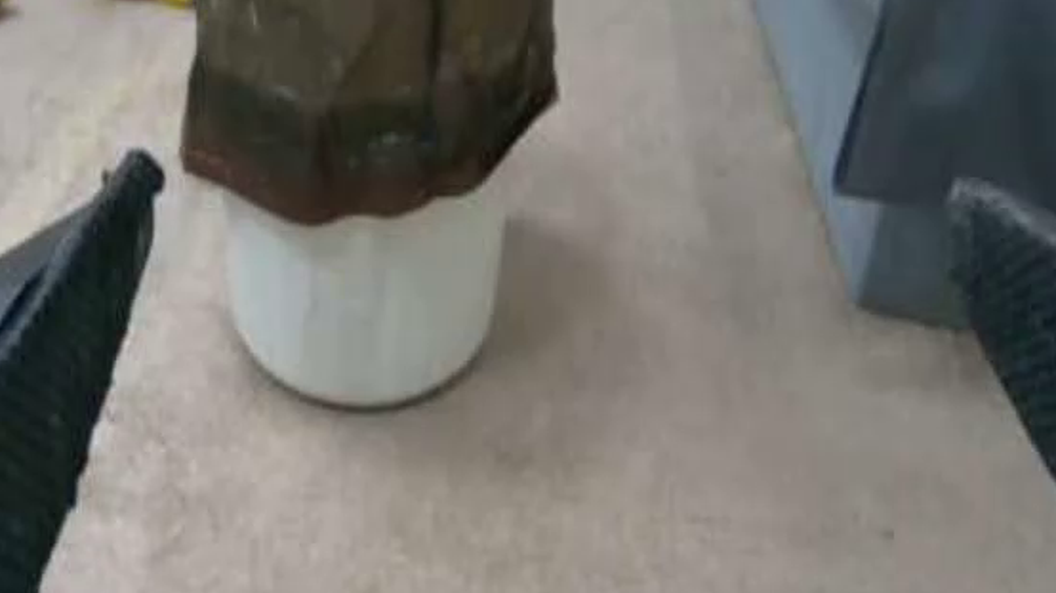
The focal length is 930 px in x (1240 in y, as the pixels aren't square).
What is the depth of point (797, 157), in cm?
92.5
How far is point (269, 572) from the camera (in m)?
0.523
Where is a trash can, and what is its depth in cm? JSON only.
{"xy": [378, 115], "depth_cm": 52.1}
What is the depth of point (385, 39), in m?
0.504
